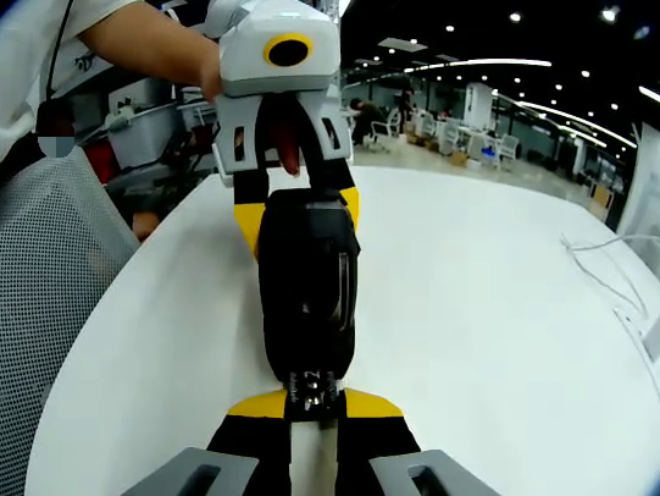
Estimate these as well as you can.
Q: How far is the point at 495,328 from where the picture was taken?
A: I'd say 16.0 centimeters.
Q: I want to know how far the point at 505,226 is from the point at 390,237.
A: Looks like 20.8 centimeters.
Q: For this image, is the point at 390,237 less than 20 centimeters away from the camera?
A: no
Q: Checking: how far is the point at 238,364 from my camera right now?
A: 13.1 centimeters from the camera.
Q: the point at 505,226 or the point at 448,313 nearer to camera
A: The point at 448,313 sits closer.
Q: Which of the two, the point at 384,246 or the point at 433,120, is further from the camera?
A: Looks like the point at 433,120.
